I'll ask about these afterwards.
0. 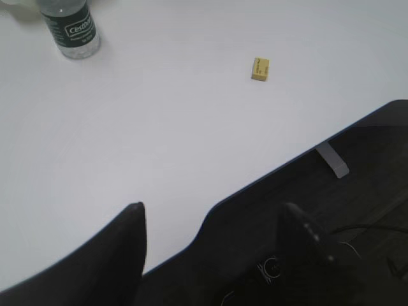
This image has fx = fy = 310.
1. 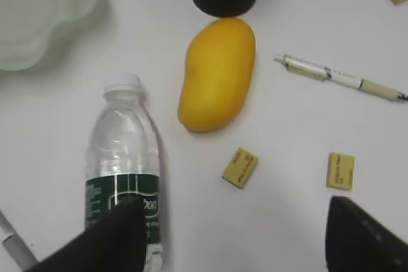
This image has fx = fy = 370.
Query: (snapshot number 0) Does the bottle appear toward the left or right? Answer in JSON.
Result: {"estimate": "left"}
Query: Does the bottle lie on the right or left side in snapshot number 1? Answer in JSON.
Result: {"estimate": "left"}
